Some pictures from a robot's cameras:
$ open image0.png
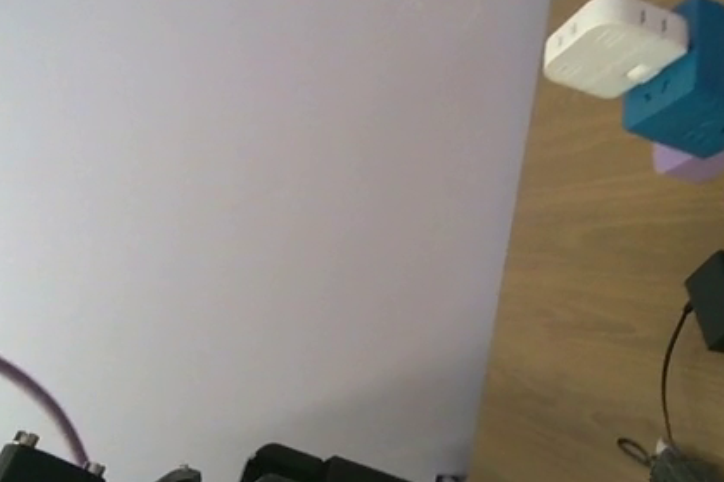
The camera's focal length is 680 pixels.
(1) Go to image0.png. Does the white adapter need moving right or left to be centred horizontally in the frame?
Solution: left
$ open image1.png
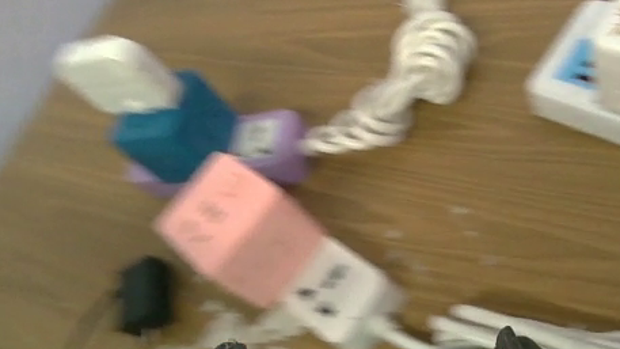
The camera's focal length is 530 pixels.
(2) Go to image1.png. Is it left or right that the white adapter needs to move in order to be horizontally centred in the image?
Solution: right
